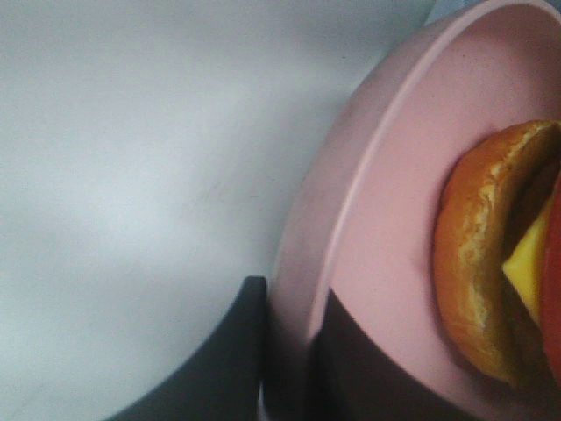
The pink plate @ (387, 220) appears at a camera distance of 15 cm.
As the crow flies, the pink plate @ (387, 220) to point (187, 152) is 11 cm.
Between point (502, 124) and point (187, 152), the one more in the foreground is point (502, 124).
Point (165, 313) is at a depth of 23 cm.
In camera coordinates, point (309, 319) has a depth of 9 cm.
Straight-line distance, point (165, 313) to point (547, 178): 18 cm.
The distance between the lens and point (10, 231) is 18 cm.
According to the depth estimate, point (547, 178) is 15 cm from the camera.
